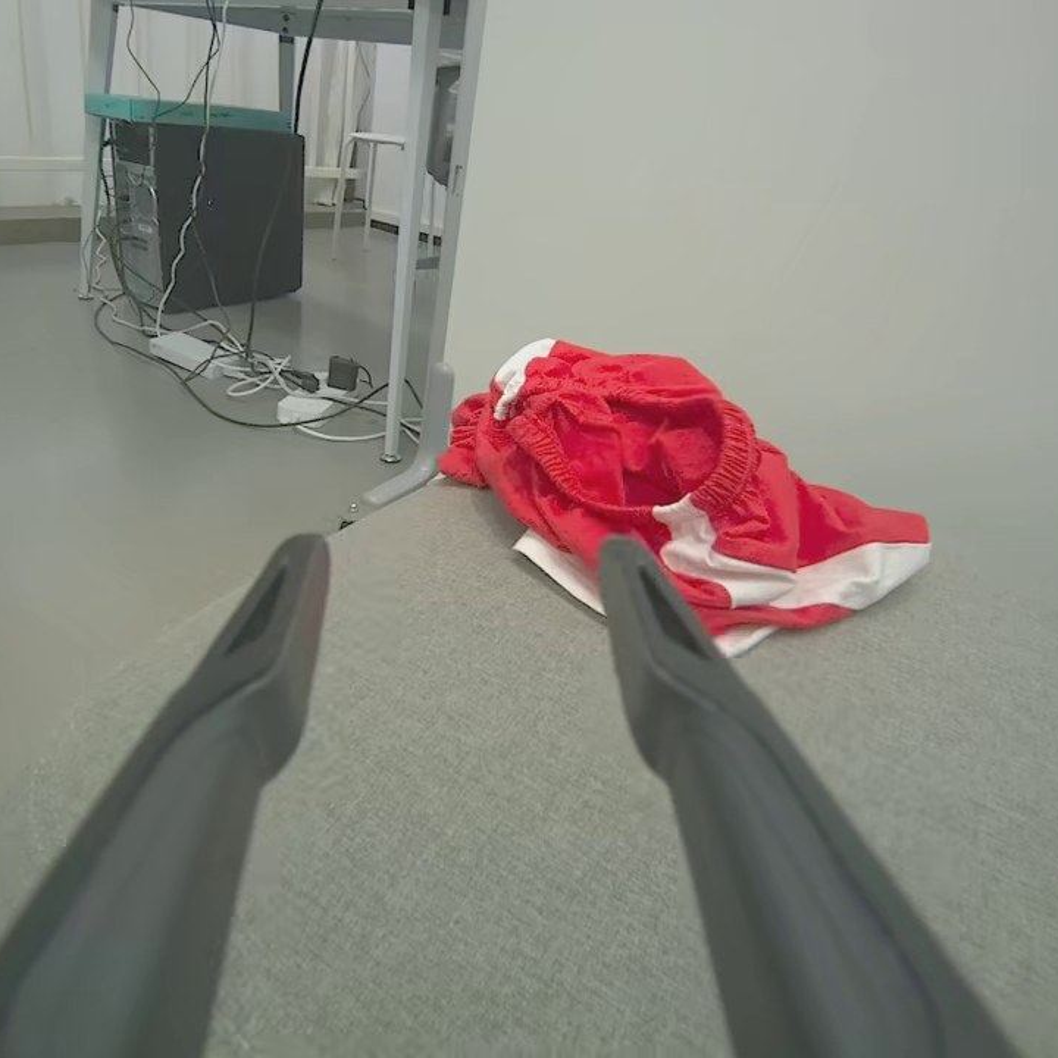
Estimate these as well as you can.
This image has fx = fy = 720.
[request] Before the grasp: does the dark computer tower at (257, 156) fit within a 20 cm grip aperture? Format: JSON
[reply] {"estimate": false}
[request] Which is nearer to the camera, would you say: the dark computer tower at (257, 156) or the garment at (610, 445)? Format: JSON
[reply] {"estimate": "garment"}
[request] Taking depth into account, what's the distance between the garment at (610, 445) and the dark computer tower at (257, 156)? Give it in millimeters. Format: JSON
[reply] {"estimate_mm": 1778}
